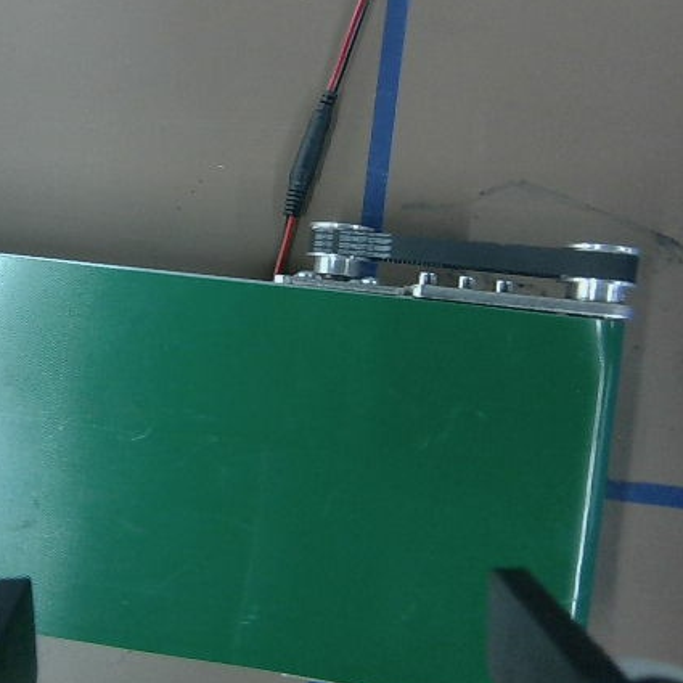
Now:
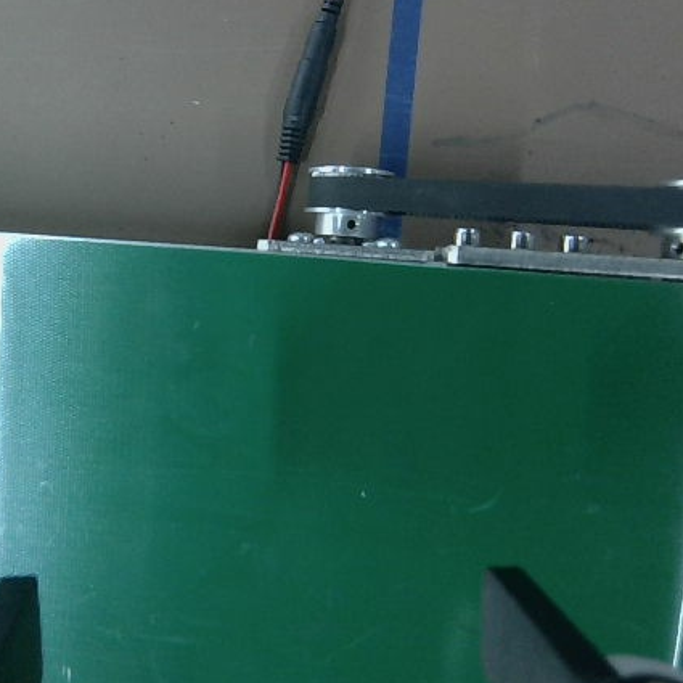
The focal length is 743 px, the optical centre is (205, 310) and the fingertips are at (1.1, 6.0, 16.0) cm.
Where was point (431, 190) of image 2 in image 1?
[403, 243]
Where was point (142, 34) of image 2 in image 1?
[179, 111]
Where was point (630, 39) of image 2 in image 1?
[551, 135]
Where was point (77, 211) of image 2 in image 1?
[122, 245]
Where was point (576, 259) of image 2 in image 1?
[504, 297]
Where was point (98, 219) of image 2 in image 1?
[139, 252]
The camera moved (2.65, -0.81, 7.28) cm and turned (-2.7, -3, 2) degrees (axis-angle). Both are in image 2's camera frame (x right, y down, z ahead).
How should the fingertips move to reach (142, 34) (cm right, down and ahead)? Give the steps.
Same point in image 1: (179, 111)
Lens distortion: small
Without the rotation = (179, 111) rotated by (2.7, 3, -2) degrees = (210, 73)
Disparity in x = 210 - 142 = 68 px
Pixels from centre = 210 - 205 = 5 px
Depth = (focal length * move right - pixels from centre * move ahead) / disparity = (743 * 2.65 - 5 * 7.28) / 68 = (1968.95 - 36.4) / 68 = 1932.55 / 68 = 28.4 cm
Right of the camera = (x - centre x) * depth / focal length = (142 - 205) * 28.4 / 743 = -2.4 cm
Down from the camera = (y - centre y) * depth / focal length = (34 - 310) * 28.4 / 743 = -10.5 cm
From the fingertips = (right, down, depth) - fingertips = (-2.4, -10.5, 28.4) - (1.1, 6.0, 16.0) = (-3.5, -16.5, 12.4) cm
If I closed now, would that point be between the fingertips? no
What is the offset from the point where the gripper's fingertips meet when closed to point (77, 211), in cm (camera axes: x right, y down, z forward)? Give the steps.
Same point in image 1: (122, 245)
Lens distortion: small
Without the rotation = (122, 245) rotated by (2.7, 3, -2) degrees = (158, 212)
Disparity in x = 158 - 77 = 81 px
Pixels from centre = 158 - 205 = -47 px
Depth = (focal length * move right - pixels from centre * move ahead) / disparity = (743 * 2.65 - (-47) * 7.28) / 81 = (1968.95 - (-342.16)) / 81 = 2311.11 / 81 = 28.5 cm
Right of the camera = (x - centre x) * depth / focal length = (77 - 205) * 28.5 / 743 = -4.9 cm
Down from the camera = (y - centre y) * depth / focal length = (211 - 310) * 28.5 / 743 = -3.8 cm
From the fingertips = (right, down, depth) - fingertips = (-4.9, -3.8, 28.5) - (1.1, 6.0, 16.0) = (-6.0, -9.8, 12.5) cm
If I closed now, would that point be between the fingertips? no
